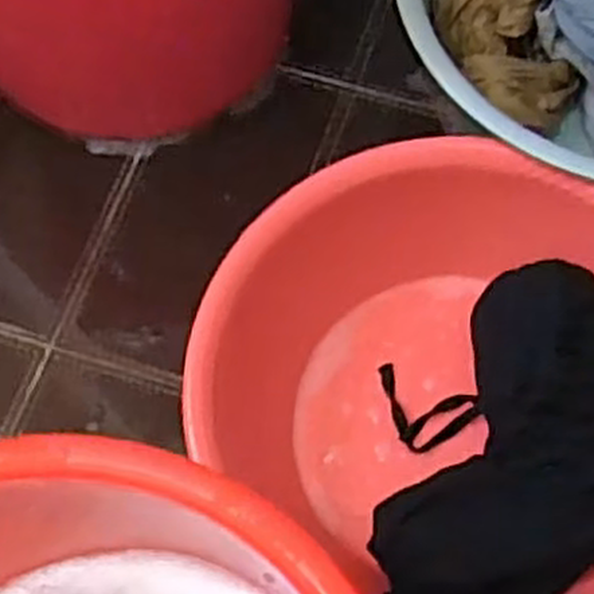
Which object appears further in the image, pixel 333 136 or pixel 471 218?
pixel 333 136

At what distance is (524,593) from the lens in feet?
2.105

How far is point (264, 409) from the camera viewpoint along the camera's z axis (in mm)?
689

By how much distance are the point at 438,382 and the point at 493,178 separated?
0.547 feet

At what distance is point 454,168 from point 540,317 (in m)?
0.124

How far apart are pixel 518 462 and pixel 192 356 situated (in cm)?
23.5

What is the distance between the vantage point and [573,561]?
654 millimetres

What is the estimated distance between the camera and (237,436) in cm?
66.3

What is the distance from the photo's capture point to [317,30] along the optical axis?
1.295 metres

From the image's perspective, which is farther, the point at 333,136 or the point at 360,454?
the point at 333,136

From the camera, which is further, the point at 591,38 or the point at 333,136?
the point at 333,136

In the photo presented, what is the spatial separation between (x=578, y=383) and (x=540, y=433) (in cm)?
4.5

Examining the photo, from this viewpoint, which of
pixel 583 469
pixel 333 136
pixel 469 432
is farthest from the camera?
pixel 333 136

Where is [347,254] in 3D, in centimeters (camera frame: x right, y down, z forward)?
(3.7, -3.0, 71.2)

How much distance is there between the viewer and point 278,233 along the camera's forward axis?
2.244 ft

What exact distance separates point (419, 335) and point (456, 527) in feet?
0.555

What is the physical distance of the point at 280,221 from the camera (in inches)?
26.97

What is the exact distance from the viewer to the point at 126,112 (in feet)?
2.730

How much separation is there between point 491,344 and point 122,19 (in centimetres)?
36.0

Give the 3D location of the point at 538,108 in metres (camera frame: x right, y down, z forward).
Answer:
(0.195, -0.152, 0.786)

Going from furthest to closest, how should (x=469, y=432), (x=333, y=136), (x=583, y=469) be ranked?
1. (x=333, y=136)
2. (x=469, y=432)
3. (x=583, y=469)

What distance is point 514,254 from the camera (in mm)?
723

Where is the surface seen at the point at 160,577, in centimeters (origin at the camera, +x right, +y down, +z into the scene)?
(-7.8, 16.3, 58.6)
